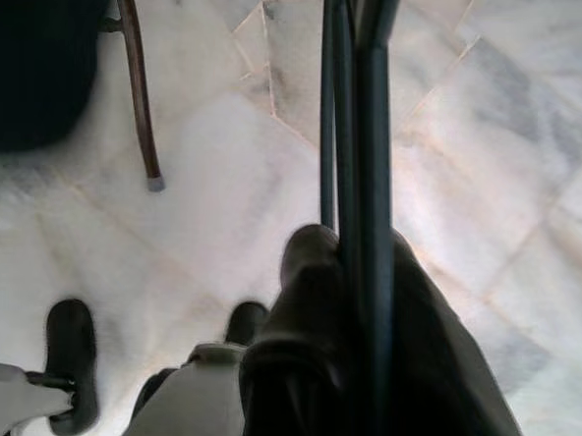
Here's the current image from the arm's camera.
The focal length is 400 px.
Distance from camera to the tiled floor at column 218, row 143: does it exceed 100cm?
No
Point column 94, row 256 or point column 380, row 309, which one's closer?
Point column 380, row 309
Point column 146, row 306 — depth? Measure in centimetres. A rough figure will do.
60cm
